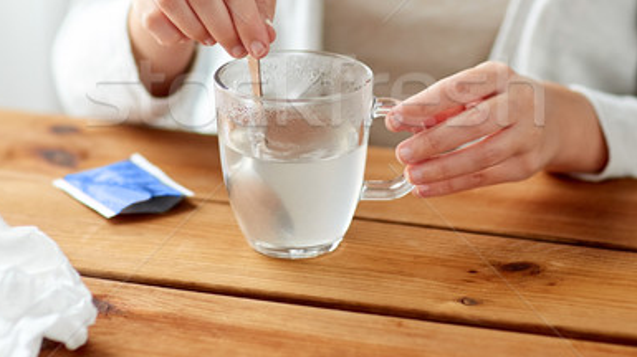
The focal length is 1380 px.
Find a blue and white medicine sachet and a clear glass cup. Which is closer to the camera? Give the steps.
Blue and white medicine sachet: pixel (124, 189), depth ≈ 79.1 cm
Clear glass cup: pixel (298, 149), depth ≈ 70.5 cm
Compare the depths: 70.5 < 79.1
Closer to the camera: clear glass cup
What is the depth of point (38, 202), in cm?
78.9
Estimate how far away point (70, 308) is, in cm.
65.5
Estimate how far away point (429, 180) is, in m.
0.768
